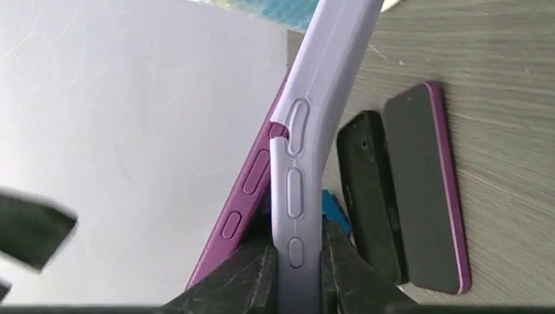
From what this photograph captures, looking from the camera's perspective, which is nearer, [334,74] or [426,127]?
[334,74]

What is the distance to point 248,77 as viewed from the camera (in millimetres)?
709

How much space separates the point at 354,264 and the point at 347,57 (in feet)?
0.154

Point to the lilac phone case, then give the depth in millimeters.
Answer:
(330, 63), 110 millimeters

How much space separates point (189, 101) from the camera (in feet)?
2.282

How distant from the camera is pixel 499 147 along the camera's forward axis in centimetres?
26.8

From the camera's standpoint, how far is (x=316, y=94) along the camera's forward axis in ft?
0.362

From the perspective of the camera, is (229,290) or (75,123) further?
(75,123)

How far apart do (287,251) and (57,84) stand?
61.9 centimetres

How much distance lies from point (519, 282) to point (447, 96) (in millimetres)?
126

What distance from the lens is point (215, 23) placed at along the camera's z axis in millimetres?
676

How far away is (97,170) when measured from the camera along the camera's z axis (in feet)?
2.248

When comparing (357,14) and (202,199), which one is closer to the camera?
(357,14)

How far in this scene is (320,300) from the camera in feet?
0.350

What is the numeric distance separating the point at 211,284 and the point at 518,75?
0.226m

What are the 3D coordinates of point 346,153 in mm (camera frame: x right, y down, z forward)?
(67, -3, 458)

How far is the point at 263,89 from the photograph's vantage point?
0.719 m

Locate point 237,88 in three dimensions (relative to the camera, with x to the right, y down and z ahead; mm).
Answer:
(-58, -100, 710)
